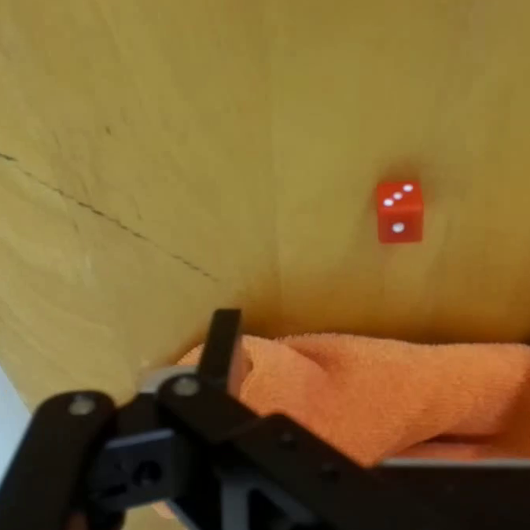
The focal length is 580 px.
Check the length of the small red dice. It measures roughly 2.3 cm.
What would you say the width of the small red dice is? Something like 1.6 cm.
